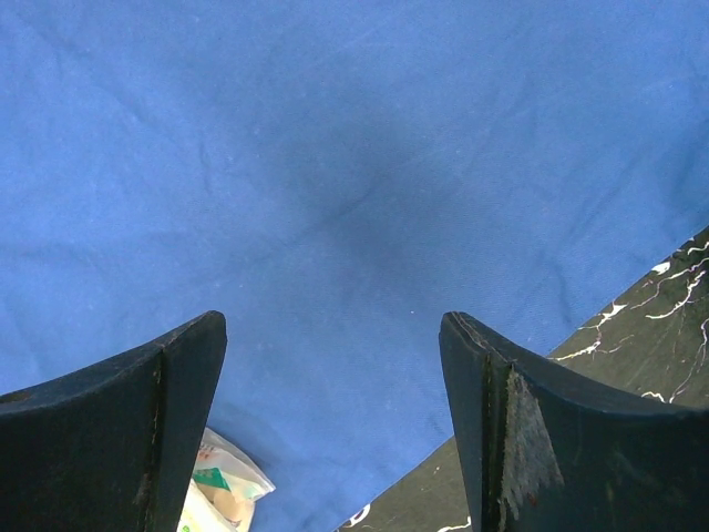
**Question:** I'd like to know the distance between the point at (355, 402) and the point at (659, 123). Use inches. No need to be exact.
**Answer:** 9

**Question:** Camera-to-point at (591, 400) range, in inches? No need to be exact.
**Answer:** 3

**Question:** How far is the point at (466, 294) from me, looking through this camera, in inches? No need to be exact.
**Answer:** 10

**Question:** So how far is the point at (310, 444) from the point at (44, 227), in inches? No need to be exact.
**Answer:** 8

